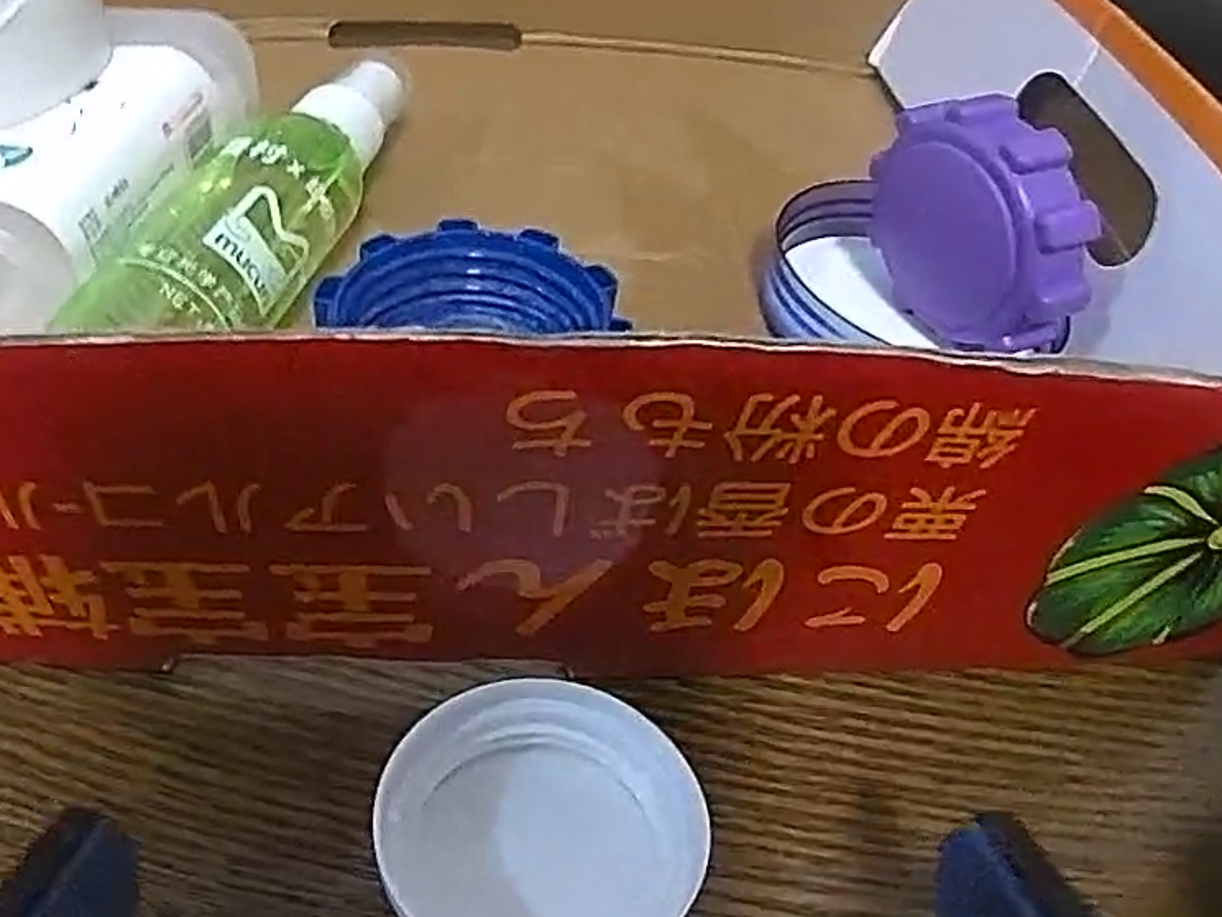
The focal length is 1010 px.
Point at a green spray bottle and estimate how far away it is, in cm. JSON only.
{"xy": [230, 202], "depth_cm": 16.6}
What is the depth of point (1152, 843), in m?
0.14
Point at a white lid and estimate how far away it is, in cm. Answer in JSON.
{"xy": [542, 838], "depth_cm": 11.8}
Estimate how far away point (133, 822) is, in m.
0.13
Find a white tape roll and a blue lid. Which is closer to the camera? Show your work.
White tape roll: at (0, 38), depth ≈ 14.8 cm
Blue lid: at (468, 288), depth ≈ 17.2 cm
Compare the depths: 14.8 < 17.2
Answer: white tape roll
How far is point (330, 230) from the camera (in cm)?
18.8
